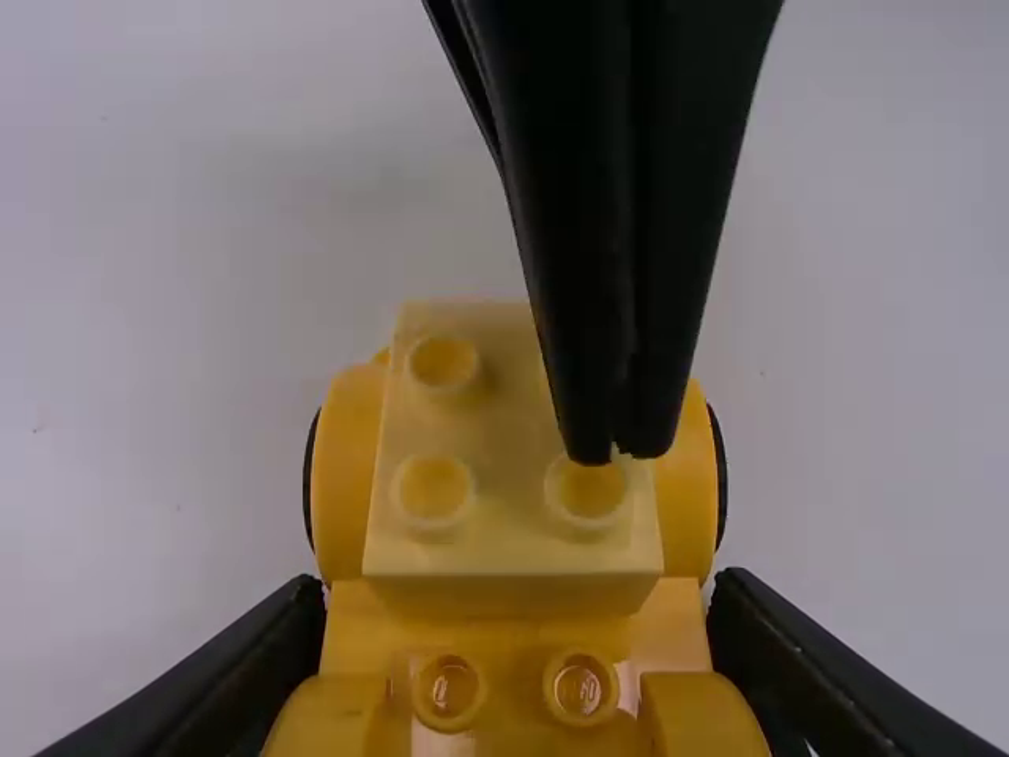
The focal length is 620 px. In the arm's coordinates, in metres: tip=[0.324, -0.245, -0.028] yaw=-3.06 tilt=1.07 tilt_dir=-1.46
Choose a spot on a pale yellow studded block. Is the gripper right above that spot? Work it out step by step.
Pale yellow studded block: pixel (489, 552)
Going straight down, the gripper lands at: (521, 607)
Offset right in the picture ~ -0.001 m
Offset up in the picture ~ -0.003 m
Picture right, in the arm's axes = (cos(yaw), sin(yaw)) = (cos(-3.06), sin(-3.06)) = (-0.997, -0.082)
Picture up, in the arm's axes = (-sin(yaw), cos(yaw)) = (0.082, -0.997)
Move = offset right * picture right + offset up * picture up = -0.001 * (-0.997, -0.082) + (-0.003) * (0.082, -0.997) = (0.001, 0.003) m
New position = tip + move = (0.324, -0.245) + (0.001, 0.003) = (0.325, -0.242) m
Length of the move = sqrt(0.001**2 + 0.003**2) = 0.003 m
Lined up (within 0.02 m)? 0.003 < 0.02, so yes
